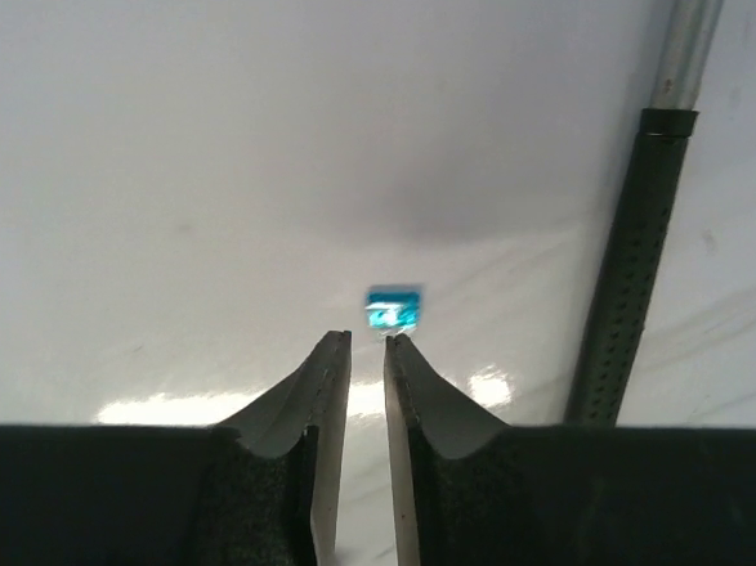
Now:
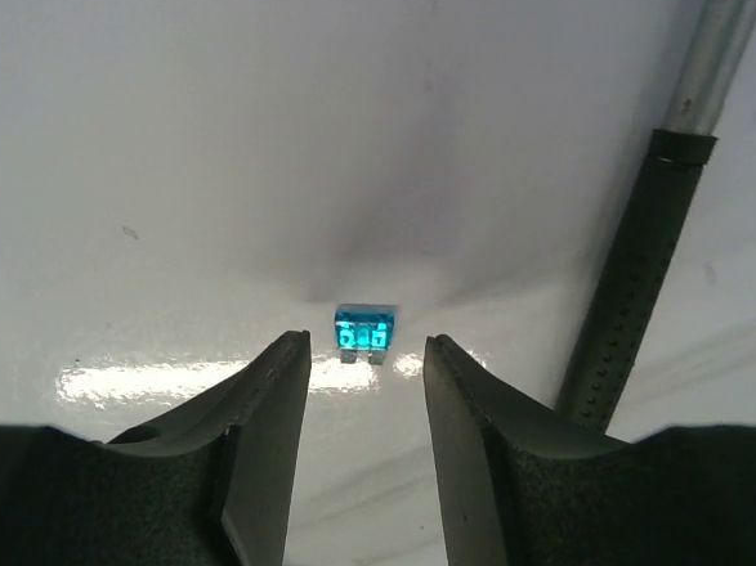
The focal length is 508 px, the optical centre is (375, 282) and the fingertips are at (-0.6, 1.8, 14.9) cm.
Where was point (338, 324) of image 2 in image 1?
[371, 302]
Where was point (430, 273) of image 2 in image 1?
[452, 250]
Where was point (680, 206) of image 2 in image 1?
[671, 175]
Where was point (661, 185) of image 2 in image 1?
[652, 157]
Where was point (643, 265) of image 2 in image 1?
[642, 231]
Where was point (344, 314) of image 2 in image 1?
[376, 294]
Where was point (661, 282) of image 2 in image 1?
[661, 247]
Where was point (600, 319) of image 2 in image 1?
[609, 282]
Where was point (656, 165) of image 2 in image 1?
[646, 140]
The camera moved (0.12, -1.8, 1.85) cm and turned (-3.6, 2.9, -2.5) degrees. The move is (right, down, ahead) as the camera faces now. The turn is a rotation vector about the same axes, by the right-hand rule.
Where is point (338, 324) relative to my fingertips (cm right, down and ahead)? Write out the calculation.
Same point in image 1: (371, 302)
Lens distortion: small
With the camera's turn undone = (371, 302) rotated by (3.6, -2.9, 2.5) degrees = (345, 269)
Disparity in y = 269 - 324 = -55 px
Pixels from centre = 269 - 282 = -13 px
Depth = (focal length × move down - pixels from centre × move ahead) / disparity = (508 × (-1.8) - (-13) × 1.85) / (-55) = (-914.4 - (-24.05)) / (-55) = -890.35 / (-55) = 16.2 cm
Right of the camera = (x - centre x) × depth / focal length = (338 - 375) × 16.2 / 508 = -1.2 cm
Down from the camera = (y - centre y) × depth / focal length = (324 - 282) × 16.2 / 508 = 1.3 cm
From the fingertips = (right, down, depth) - fingertips = (-1.2, 1.3, 16.2) - (-0.6, 1.8, 14.9) = (-0.6, -0.5, 1.3) cm
If I closed now, would that point be between the fingertips? maybe
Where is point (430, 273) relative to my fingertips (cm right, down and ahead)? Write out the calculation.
Same point in image 1: (452, 250)
Lens distortion: small
With the camera's turn undone = (452, 250) rotated by (3.6, -2.9, 2.5) degrees = (428, 221)
Disparity in y = 221 - 273 = -52 px
Pixels from centre = 221 - 282 = -61 px
Depth = (focal length × move down - pixels from centre × move ahead) / disparity = (508 × (-1.8) - (-61) × 1.85) / (-52) = (-914.4 - (-112.85)) / (-52) = -801.55 / (-52) = 15.4 cm
Right of the camera = (x - centre x) × depth / focal length = (430 - 375) × 15.4 / 508 = 1.7 cm
Down from the camera = (y - centre y) × depth / focal length = (273 - 282) × 15.4 / 508 = -0.3 cm
From the fingertips = (right, down, depth) - fingertips = (1.7, -0.3, 15.4) - (-0.6, 1.8, 14.9) = (2.3, -2.1, 0.5) cm
If I closed now, would that point be between the fingertips? no
